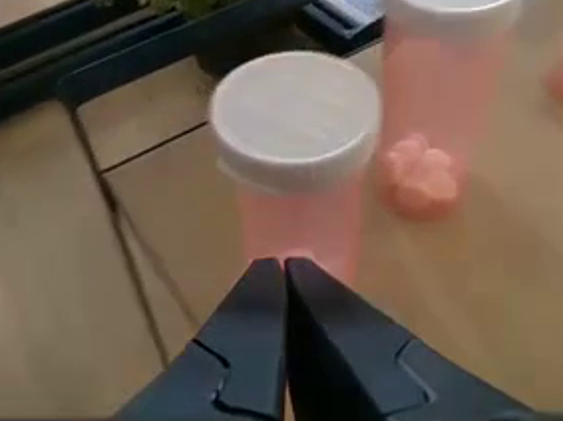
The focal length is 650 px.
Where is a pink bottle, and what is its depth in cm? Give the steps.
Position in the image: (293, 112)
Edges: (219, 150), (363, 172)
Size in the image = sqrt((363 - 219)^2 + (172 - 150)^2) = 146 px
Real size: about 2.4 cm
Distance = focal length * real size / size in the image = 650 * 2.4 / 146 = 10.7 cm
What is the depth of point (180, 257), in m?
0.158
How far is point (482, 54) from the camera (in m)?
0.124
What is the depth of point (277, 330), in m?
0.077
